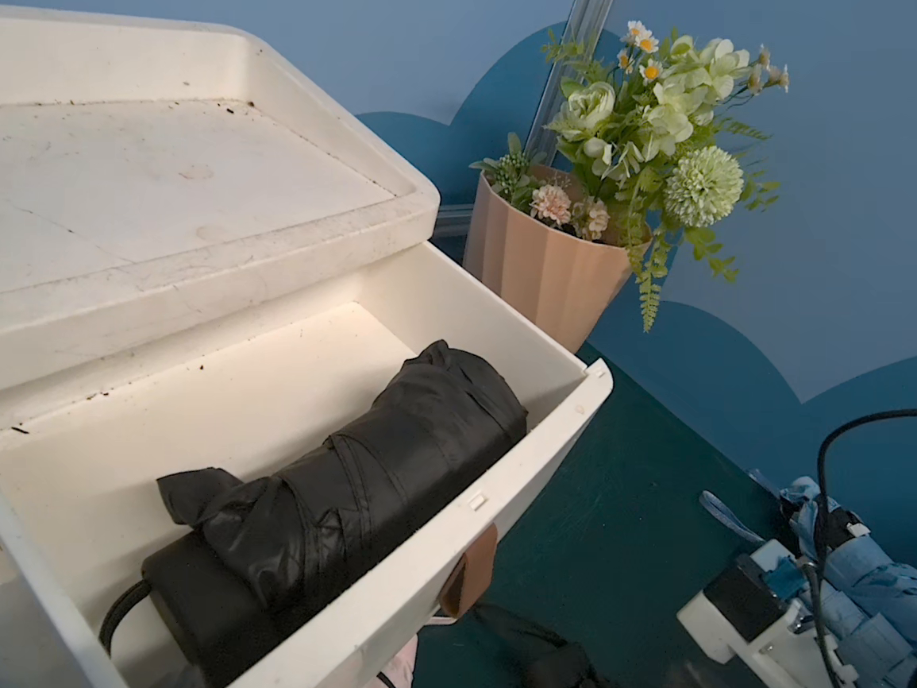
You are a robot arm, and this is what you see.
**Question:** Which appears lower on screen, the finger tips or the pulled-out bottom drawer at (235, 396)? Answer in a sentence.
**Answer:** In the 2D image, the finger tips appear lower than the pulled-out bottom drawer at (235, 396).

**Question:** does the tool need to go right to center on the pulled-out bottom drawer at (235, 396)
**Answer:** no

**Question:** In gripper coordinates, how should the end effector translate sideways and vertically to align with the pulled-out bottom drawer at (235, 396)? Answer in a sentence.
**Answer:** Shift 4 inches to the left and 2 inches down.

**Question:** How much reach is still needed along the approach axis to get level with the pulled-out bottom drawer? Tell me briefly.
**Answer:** 7 inches ahead.

